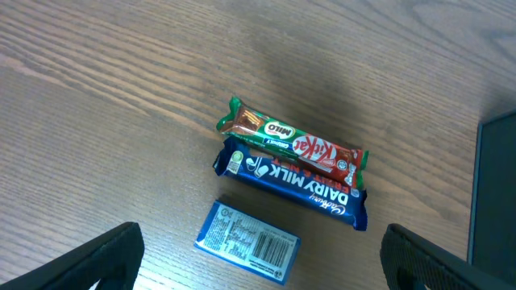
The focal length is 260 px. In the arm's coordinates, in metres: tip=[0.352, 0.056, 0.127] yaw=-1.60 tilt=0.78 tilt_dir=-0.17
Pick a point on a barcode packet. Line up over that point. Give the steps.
Barcode packet: pixel (240, 238)
Going straight down, the gripper lands at: (237, 233)
Gap right in the picture ≈ 0.002 m
Gap up in the picture ≈ -0.004 m
Picture right, in the arm's axes = (cos(yaw), sin(yaw)) = (cos(-1.60), sin(-1.60)) = (-0.029, -1.000)
Picture up, in the arm's axes = (-sin(yaw), cos(yaw)) = (1.000, -0.029)
Move = gap right * picture right + gap up * picture up = 0.002 * (-0.029, -1.000) + (-0.004) * (1.000, -0.029) = (-0.004, -0.002) m
Goal = tip + move = (0.352, 0.056) + (-0.004, -0.002) = (0.348, 0.054) m
Distance to move = sqrt((-0.004)^2 + (-0.002)^2) = 0.004 m
Lined up before moving (within 0.02 m)? 0.004 < 0.02, so yes
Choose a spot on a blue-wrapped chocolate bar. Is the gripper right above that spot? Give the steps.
Blue-wrapped chocolate bar: pixel (243, 163)
Going straight down, the gripper lands at: (237, 233)
Gap right in the picture ≈ 0.003 m
Gap up in the picture ≈ 0.057 m
Picture right, in the arm's axes = (cos(yaw), sin(yaw)) = (cos(-1.60), sin(-1.60)) = (-0.029, -1.000)
Picture up, in the arm's axes = (-sin(yaw), cos(yaw)) = (1.000, -0.029)
Move = gap right * picture right + gap up * picture up = 0.003 * (-0.029, -1.000) + 0.057 * (1.000, -0.029) = (0.057, -0.005) m
Goal = tip + move = (0.352, 0.056) + (0.057, -0.005) = (0.409, 0.051) m
Distance to move = sqrt(0.057^2 + (-0.005)^2) = 0.057 m
Lined up (within 0.02 m)? 0.057 >= 0.02, so no
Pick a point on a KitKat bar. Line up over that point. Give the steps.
KitKat bar: pixel (337, 161)
Going straight down, the gripper lands at: (237, 233)
Gap right in the picture ≈ 0.086 m
Gap up in the picture ≈ 0.061 m
Picture right, in the arm's axes = (cos(yaw), sin(yaw)) = (cos(-1.60), sin(-1.60)) = (-0.029, -1.000)
Picture up, in the arm's axes = (-sin(yaw), cos(yaw)) = (1.000, -0.029)
Move = gap right * picture right + gap up * picture up = 0.086 * (-0.029, -1.000) + 0.061 * (1.000, -0.029) = (0.059, -0.088) m
Goal = tip + move = (0.352, 0.056) + (0.059, -0.088) = (0.411, -0.032) m
Distance to move = sqrt(0.059^2 + (-0.088)^2) = 0.106 m
Lined up before moving (within 0.02 m)? 0.106 >= 0.02, so no
